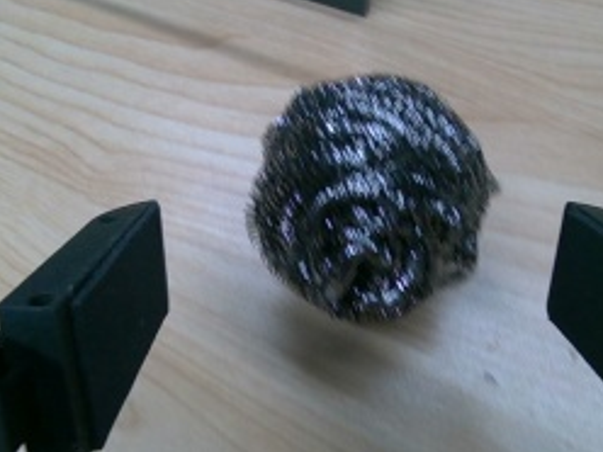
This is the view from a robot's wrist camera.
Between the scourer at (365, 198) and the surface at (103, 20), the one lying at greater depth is the surface at (103, 20).
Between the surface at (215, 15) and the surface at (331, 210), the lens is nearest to the surface at (331, 210).
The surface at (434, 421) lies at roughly 127 mm from the camera.
